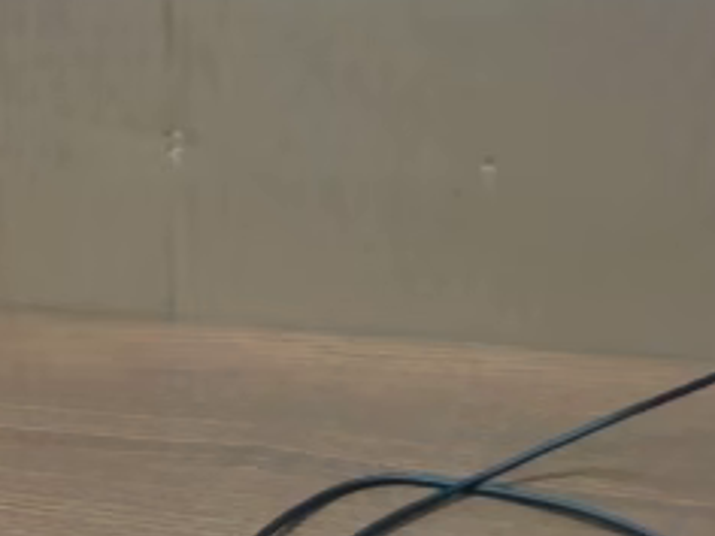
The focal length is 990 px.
Query: How far into the scene is the point at (74, 234), counting from the camera?
Result: 643 millimetres.
Query: Find the depth of the point at (113, 513).
Result: 438 millimetres.
Query: Depth of the point at (86, 464) from the viewer?
Result: 477 millimetres.
Query: Let me know the depth of the point at (177, 128).
Result: 616 millimetres.
Query: I'd like to know the distance between the point at (113, 513) and the point at (177, 128).
Result: 267 millimetres.
